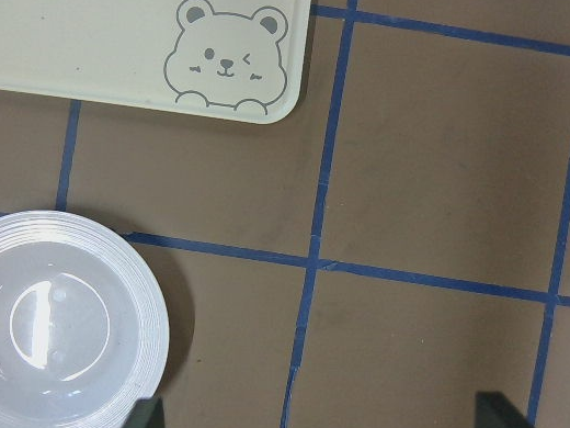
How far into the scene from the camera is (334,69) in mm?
486

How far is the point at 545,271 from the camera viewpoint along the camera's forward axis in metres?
0.50

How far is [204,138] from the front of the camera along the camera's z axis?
0.48 m

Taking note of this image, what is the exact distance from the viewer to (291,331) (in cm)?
49.2

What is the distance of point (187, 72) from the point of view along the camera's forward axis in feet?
1.58

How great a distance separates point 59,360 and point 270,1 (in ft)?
1.30

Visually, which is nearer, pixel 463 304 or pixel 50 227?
pixel 50 227

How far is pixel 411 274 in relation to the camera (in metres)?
0.49

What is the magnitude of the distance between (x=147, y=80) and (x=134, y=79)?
0.01 meters

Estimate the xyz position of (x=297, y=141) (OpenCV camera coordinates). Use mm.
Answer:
(12, -70, 487)

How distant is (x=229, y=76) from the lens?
0.48 metres

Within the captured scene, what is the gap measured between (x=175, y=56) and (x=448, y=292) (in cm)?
34.7

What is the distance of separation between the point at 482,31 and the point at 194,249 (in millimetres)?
348

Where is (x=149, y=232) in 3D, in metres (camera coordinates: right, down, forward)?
(-0.130, 0.017, 0.486)

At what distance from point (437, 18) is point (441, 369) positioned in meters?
0.34

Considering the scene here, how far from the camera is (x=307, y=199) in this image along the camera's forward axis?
0.49m

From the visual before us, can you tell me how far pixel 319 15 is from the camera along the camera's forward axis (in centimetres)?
48.4

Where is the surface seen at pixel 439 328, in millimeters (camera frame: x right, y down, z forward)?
(151, 112, 496)

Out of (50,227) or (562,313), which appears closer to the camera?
(50,227)

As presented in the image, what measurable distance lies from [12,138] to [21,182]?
4.2cm

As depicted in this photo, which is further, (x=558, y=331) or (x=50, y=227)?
(x=558, y=331)
